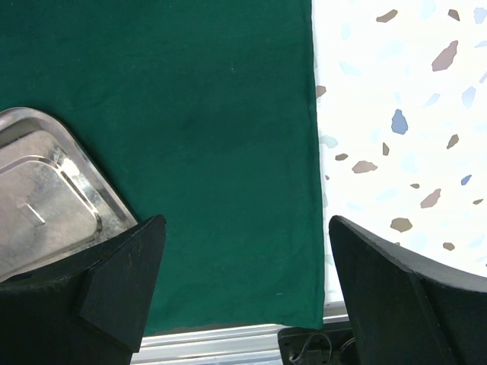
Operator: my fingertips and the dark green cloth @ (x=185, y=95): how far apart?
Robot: Approx. 12.8 centimetres
